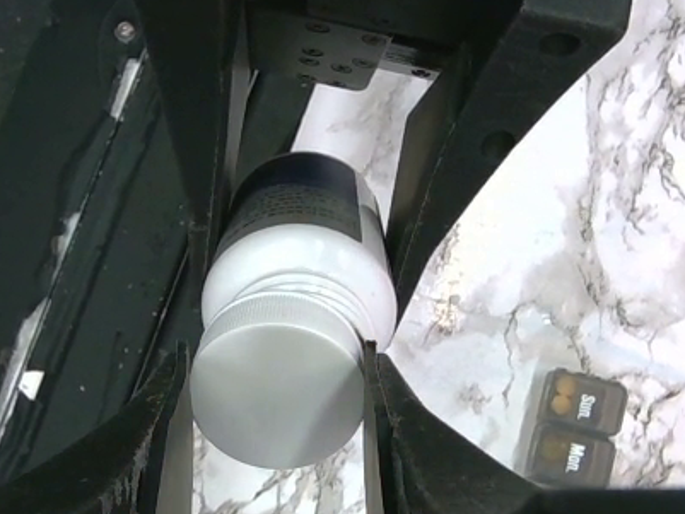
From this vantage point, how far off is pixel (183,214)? I'd estimate 375 mm.
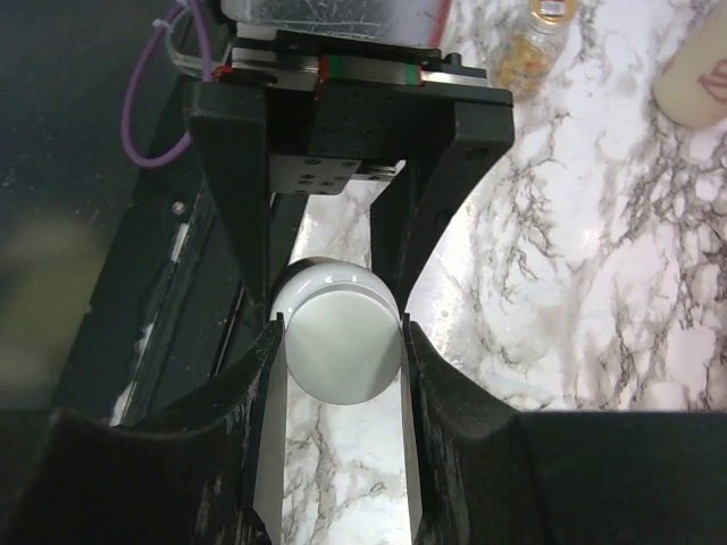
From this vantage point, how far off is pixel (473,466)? I'd estimate 48 mm.
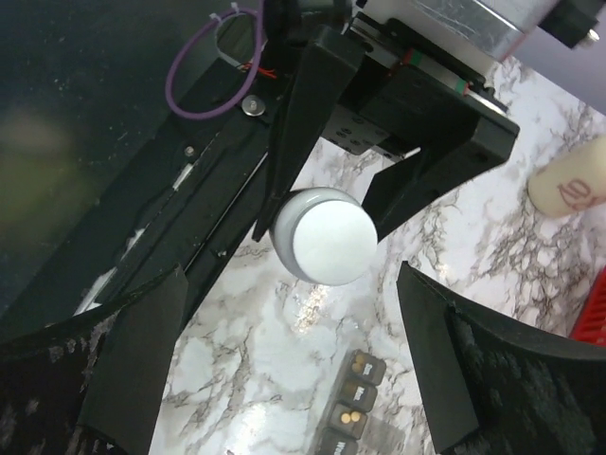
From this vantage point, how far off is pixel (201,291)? I'd estimate 414 mm.
